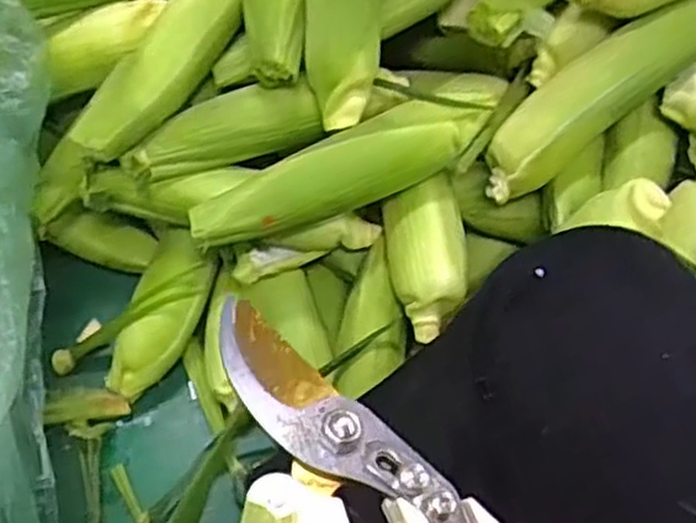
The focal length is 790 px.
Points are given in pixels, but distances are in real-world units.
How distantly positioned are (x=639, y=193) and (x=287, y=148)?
0.851 ft

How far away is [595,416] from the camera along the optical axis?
15.81 inches

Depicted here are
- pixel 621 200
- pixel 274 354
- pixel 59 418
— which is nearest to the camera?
pixel 274 354

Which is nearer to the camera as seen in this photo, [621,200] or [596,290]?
[596,290]

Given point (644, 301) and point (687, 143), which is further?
point (687, 143)

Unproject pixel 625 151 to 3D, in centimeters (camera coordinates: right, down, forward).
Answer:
(21.3, -8.5, 62.0)

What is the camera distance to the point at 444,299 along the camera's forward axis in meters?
0.601

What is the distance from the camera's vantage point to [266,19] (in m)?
0.575

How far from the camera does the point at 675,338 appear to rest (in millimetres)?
410

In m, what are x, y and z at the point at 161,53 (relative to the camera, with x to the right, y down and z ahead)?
(-0.141, -0.157, 0.591)

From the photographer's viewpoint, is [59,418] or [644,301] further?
[59,418]

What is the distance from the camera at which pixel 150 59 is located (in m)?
0.590

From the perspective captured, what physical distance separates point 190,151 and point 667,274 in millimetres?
358

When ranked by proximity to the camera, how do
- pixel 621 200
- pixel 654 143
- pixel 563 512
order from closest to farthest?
pixel 563 512 → pixel 621 200 → pixel 654 143

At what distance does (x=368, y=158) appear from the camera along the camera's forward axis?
1.891ft

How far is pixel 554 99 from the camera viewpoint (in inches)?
23.16

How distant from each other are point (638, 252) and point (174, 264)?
1.301ft

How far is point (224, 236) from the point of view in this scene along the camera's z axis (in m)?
0.558

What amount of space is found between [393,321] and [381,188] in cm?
10.4

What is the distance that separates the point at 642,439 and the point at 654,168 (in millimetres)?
274

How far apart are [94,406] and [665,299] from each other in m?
0.474

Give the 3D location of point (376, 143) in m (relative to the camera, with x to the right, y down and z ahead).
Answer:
(0.020, -0.085, 0.573)

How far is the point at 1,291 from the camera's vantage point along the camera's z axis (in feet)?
1.394
